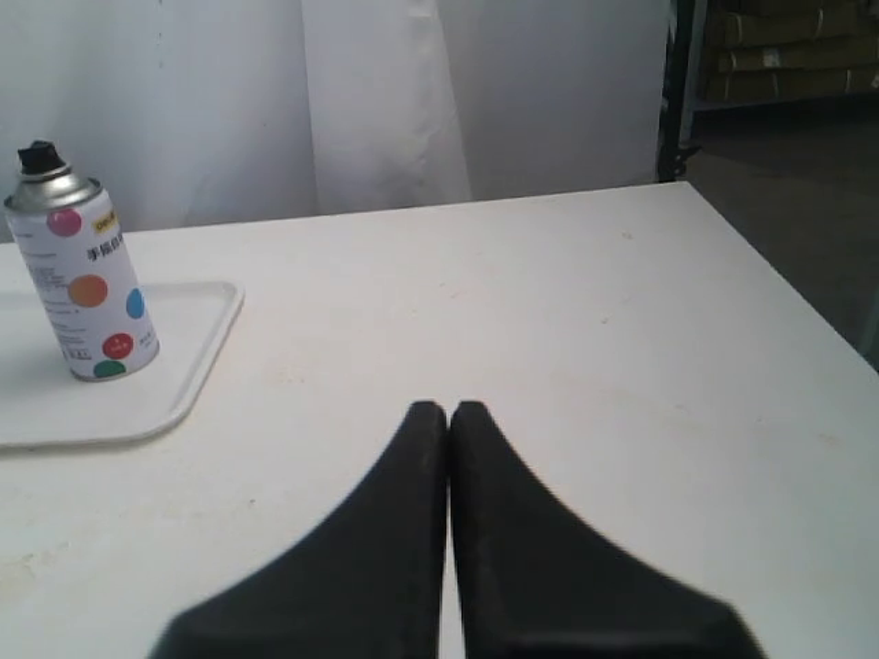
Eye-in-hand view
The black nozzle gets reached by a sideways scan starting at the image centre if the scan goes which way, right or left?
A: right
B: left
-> B
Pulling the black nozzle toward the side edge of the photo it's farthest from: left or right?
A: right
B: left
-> A
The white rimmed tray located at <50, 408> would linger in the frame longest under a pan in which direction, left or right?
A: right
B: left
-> B
